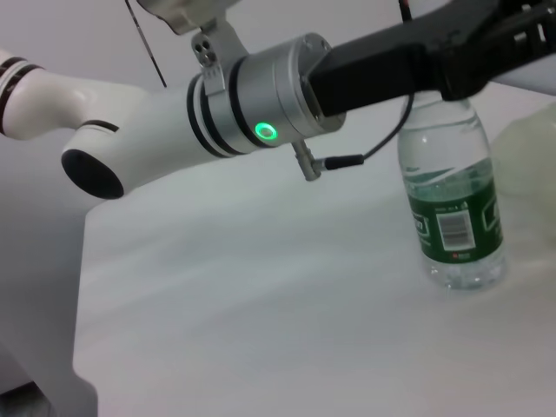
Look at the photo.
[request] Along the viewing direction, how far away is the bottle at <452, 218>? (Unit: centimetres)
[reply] 35.6 centimetres.
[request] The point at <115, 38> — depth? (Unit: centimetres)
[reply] 75.4 centimetres.
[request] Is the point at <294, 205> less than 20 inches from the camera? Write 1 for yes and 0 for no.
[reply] 0
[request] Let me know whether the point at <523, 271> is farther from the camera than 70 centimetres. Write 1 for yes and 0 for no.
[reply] 0
